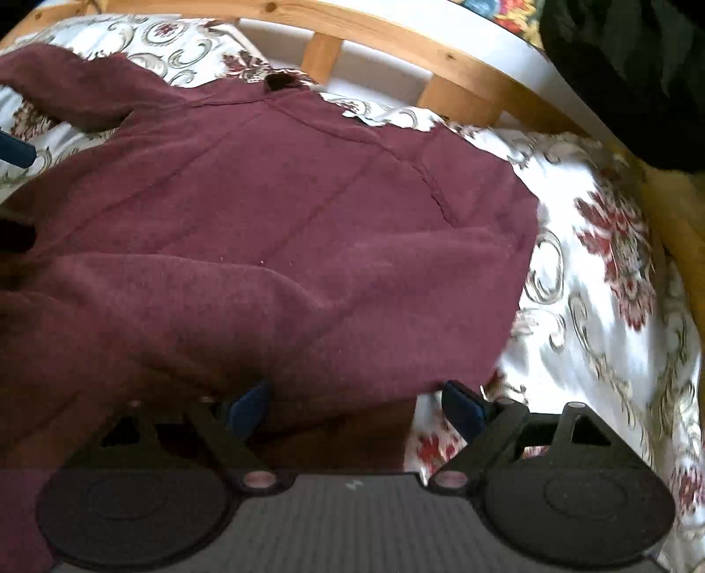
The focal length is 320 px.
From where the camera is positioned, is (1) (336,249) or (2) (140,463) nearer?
(2) (140,463)

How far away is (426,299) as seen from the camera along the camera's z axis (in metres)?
0.204

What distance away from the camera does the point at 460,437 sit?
0.163 m

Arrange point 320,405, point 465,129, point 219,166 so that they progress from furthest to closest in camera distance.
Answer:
point 465,129
point 219,166
point 320,405

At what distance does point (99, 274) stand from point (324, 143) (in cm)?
21.7

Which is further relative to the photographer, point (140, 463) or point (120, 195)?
point (120, 195)

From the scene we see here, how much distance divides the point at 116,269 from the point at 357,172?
0.199 metres

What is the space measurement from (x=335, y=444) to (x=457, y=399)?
5.9cm

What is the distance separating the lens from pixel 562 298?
0.225 meters

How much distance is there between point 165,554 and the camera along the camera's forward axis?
3.1cm

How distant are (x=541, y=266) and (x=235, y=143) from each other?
286 millimetres

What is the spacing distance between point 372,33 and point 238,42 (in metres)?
0.212

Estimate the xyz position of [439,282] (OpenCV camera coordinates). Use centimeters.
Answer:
(5.7, -1.6, 21.3)

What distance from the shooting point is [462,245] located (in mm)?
233

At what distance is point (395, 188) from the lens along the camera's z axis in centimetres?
25.5

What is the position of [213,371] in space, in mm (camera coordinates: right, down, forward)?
(-67, 31, 143)

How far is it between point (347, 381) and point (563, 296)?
7.47 inches

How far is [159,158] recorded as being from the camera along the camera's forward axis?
0.226 m

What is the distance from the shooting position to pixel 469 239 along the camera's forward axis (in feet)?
0.779

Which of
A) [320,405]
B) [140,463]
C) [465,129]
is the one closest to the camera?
[140,463]

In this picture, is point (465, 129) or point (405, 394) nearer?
point (405, 394)

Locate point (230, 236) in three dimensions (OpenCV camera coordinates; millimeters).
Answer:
(-87, -49, 214)

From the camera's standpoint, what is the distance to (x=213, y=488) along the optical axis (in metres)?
0.050
